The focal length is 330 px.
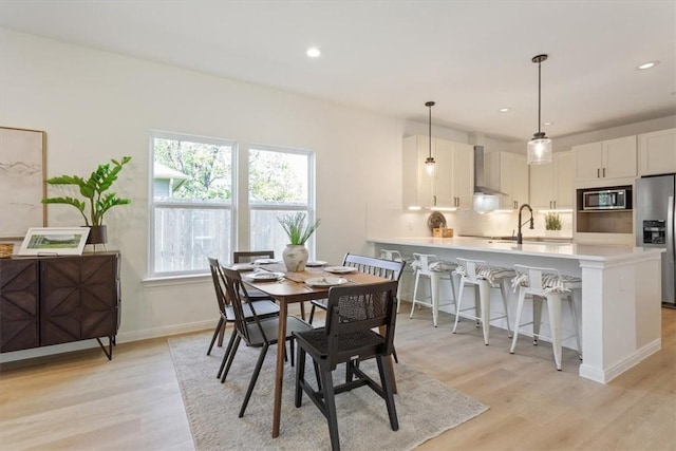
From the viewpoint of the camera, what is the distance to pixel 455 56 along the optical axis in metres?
3.15

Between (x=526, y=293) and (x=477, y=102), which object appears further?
(x=477, y=102)

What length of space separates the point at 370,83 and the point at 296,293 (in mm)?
2880

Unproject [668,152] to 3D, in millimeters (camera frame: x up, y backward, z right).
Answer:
(995, -4461, 4508)

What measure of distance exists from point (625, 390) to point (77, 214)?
15.4ft

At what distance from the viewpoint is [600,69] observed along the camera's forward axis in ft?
11.1

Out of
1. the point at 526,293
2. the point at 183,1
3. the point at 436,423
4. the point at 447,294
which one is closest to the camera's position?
the point at 436,423

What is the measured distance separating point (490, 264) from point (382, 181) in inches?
80.3

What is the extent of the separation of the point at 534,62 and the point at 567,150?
142 inches

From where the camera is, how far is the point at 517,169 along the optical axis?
20.6 ft

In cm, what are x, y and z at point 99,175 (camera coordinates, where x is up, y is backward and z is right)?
(43, -284, -207)

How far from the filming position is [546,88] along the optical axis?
3863 mm

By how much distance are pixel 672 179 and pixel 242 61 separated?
5.62 meters

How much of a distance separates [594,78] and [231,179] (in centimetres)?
422

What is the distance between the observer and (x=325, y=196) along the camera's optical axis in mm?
4461

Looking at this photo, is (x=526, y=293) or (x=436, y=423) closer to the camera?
(x=436, y=423)

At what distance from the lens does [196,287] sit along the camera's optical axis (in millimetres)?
3611

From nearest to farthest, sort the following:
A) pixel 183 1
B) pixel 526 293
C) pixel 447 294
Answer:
pixel 183 1 → pixel 526 293 → pixel 447 294

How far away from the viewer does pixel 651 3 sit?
2.35 metres

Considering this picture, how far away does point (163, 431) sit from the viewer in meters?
1.90

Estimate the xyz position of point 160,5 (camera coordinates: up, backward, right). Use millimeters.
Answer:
(1640, -2438, -1328)

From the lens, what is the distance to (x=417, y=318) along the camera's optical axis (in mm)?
4047

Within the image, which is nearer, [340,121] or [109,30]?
[109,30]
